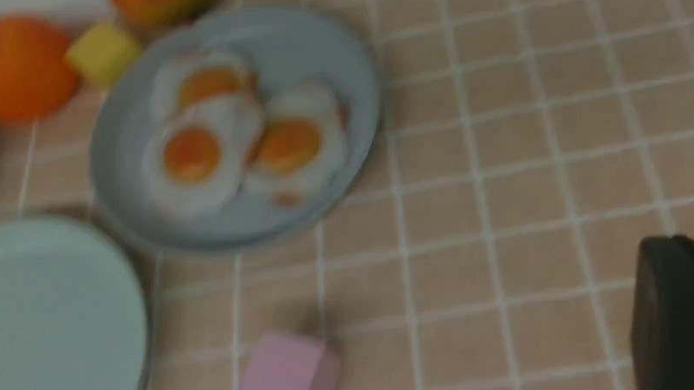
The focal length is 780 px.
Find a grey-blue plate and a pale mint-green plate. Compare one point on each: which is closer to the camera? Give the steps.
Grey-blue plate: at (295, 46), depth ≈ 53.1 cm
Pale mint-green plate: at (11, 319), depth ≈ 45.7 cm
Depths: 45.7 < 53.1
Closer to the camera: pale mint-green plate
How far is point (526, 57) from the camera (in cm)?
49.3
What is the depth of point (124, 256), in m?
0.460
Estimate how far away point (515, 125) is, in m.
0.468
